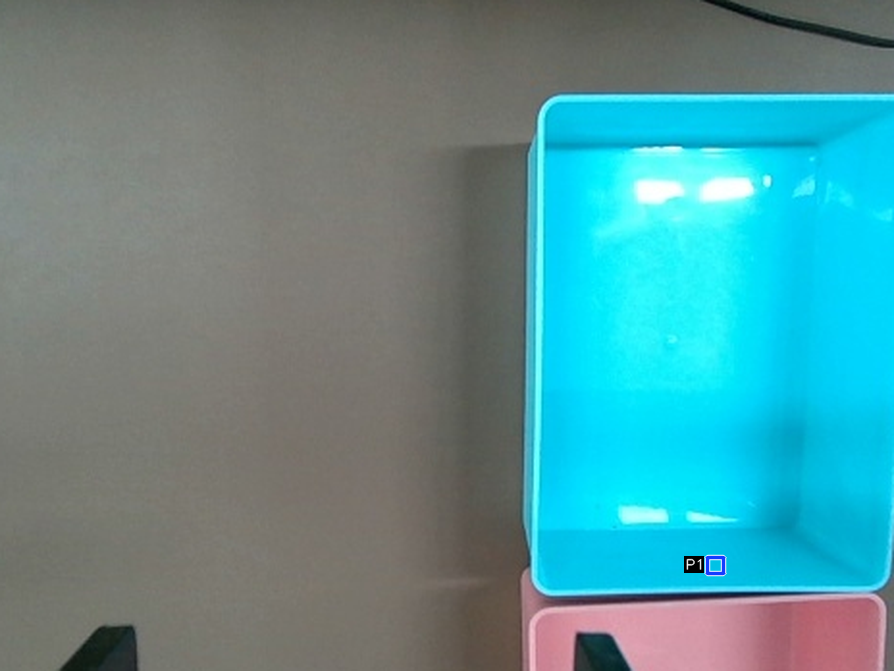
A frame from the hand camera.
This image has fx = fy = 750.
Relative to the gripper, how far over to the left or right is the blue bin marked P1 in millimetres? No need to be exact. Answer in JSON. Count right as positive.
{"right_mm": 227}
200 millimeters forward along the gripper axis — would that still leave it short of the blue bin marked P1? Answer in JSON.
{"estimate": true}
